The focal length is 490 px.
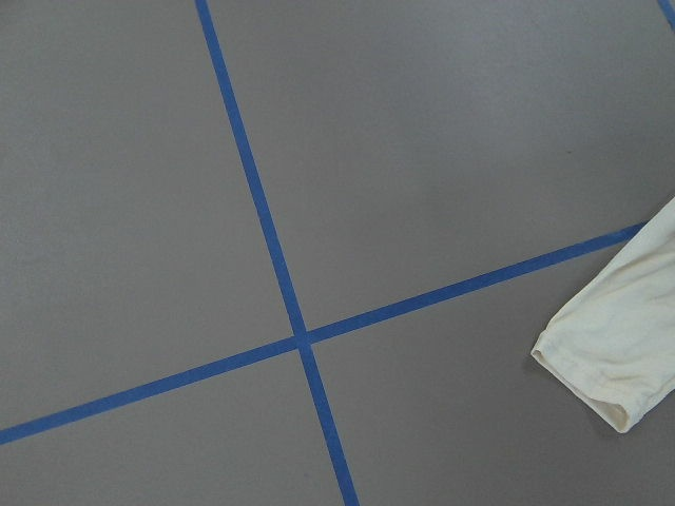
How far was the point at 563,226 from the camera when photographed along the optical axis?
15.69 inches

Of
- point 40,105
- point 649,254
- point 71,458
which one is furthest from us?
point 40,105

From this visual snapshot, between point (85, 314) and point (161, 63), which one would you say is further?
point (161, 63)

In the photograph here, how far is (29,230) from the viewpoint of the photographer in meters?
0.393

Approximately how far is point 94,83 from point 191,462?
1.057ft

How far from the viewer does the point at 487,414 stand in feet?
1.204

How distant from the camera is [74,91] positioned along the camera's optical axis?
16.51 inches

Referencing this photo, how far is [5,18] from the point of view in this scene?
0.434 meters

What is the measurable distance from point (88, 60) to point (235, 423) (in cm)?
33.3

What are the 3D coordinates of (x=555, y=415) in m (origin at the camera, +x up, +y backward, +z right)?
(-0.120, -0.367, 0.163)

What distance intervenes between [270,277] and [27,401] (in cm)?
20.2

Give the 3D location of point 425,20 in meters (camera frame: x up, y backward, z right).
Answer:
(0.211, -0.438, 0.078)

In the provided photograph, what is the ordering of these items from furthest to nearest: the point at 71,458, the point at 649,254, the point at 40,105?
the point at 40,105, the point at 649,254, the point at 71,458

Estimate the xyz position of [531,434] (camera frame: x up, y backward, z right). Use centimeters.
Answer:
(-13.3, -36.4, 14.3)

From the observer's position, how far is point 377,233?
0.396m

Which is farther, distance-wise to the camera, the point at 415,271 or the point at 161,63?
the point at 161,63

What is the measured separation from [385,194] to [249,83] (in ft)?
0.501

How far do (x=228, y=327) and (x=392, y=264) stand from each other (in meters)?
0.138

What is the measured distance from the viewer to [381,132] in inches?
16.32

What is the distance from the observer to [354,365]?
373 millimetres

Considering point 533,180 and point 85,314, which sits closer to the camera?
point 85,314

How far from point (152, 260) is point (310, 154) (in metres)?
0.154

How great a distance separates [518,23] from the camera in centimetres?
43.8
